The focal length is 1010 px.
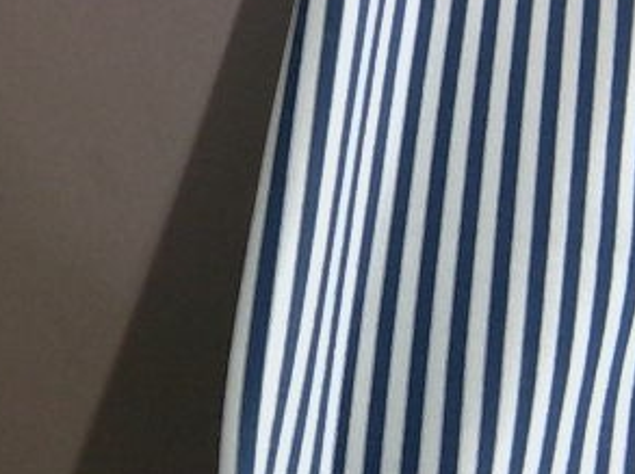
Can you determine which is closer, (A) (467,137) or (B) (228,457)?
(B) (228,457)

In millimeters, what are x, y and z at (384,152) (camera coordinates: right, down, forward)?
(13, -17, 207)

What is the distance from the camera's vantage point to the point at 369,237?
8.11 inches

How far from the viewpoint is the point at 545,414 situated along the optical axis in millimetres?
215

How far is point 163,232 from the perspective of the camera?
19.5cm

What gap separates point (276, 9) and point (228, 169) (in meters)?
0.034

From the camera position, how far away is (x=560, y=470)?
0.712 ft

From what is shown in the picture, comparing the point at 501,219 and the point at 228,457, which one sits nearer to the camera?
the point at 228,457

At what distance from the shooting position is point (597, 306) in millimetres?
217

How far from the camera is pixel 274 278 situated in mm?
197

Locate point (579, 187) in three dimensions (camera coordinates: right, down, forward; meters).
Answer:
(0.053, -0.010, 0.216)

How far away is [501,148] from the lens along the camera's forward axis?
0.701ft

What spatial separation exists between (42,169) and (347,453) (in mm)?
83

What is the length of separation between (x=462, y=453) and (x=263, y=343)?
0.048 m

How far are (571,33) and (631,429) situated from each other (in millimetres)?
84

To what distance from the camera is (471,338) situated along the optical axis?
0.211 meters

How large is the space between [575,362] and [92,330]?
0.099 meters

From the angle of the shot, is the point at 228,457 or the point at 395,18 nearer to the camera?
the point at 228,457

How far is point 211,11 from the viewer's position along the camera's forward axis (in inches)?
7.82

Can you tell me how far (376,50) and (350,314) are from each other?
5.3 cm

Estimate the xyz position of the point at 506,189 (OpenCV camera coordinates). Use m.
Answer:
(0.038, -0.010, 0.213)
